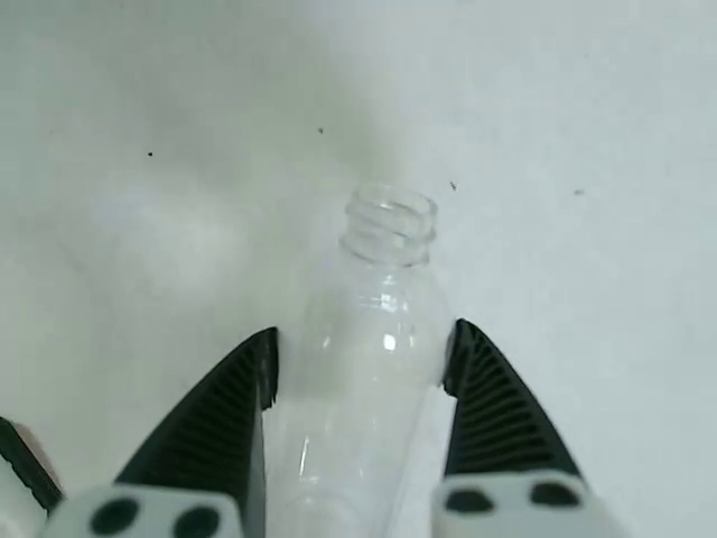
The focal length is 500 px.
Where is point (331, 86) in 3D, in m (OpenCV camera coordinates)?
(-0.010, -0.052, 0.145)

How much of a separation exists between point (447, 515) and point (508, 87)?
11.4 cm

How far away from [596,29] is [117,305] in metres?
0.17

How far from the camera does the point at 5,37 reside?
145 millimetres

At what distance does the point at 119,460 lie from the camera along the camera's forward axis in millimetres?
213

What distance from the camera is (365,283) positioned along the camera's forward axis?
15.9 centimetres

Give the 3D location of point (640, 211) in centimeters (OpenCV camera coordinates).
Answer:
(8.3, -1.8, 15.4)

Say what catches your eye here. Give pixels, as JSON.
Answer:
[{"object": "clear open-necked bottle", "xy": [388, 225]}]

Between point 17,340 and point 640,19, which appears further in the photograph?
point 17,340

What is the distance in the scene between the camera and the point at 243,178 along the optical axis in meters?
0.16

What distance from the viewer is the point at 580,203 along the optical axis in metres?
0.15

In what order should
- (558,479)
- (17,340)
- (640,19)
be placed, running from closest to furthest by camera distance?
(558,479)
(640,19)
(17,340)

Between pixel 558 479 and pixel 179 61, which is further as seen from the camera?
pixel 179 61

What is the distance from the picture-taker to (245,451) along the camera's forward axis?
3.56 inches

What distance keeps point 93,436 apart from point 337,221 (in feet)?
0.46

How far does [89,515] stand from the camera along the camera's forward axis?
0.07 metres

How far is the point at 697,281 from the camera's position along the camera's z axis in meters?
0.16

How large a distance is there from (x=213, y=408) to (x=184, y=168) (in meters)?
0.09
